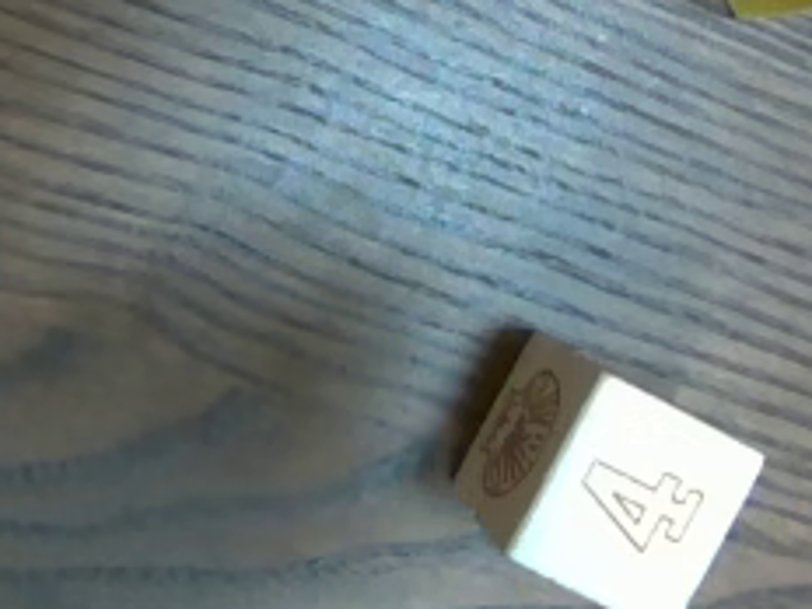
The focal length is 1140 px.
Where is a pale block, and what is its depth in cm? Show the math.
Location: (607, 481)
Edge pixels: (484, 423), (715, 547)
Size in the image = sqrt((715 - 484)^2 + (547 - 423)^2) = 262 px
True size: about 3.9 cm
Distance from the camera = focal length * true size / size in the image = 1140 * 3.9 / 262 = 17.0 cm
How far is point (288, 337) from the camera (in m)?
0.18
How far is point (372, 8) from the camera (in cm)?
18.3
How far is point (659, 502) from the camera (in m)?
0.16
